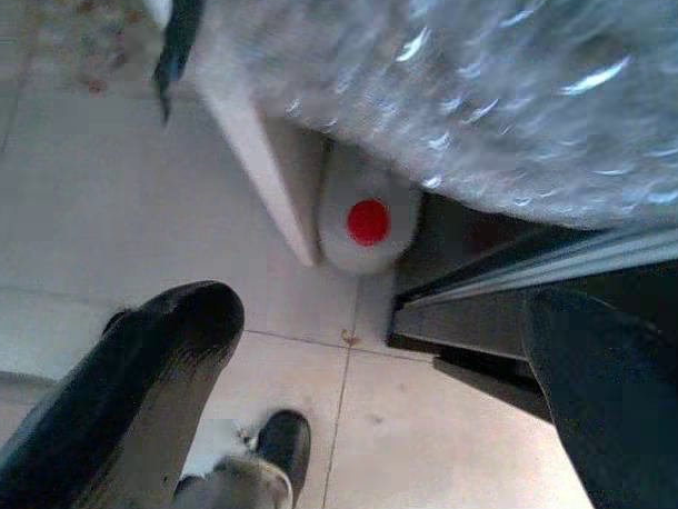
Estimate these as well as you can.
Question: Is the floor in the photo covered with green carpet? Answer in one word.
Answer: No

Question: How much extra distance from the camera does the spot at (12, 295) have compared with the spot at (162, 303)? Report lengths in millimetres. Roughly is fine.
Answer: 575 millimetres

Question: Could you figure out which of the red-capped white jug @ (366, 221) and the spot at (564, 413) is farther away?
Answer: the red-capped white jug @ (366, 221)

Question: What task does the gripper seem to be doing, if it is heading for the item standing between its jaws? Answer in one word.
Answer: Grasping

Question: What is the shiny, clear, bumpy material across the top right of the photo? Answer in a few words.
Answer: Bubble wrap

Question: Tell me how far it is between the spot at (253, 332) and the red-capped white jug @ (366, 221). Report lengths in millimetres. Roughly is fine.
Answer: 244 millimetres

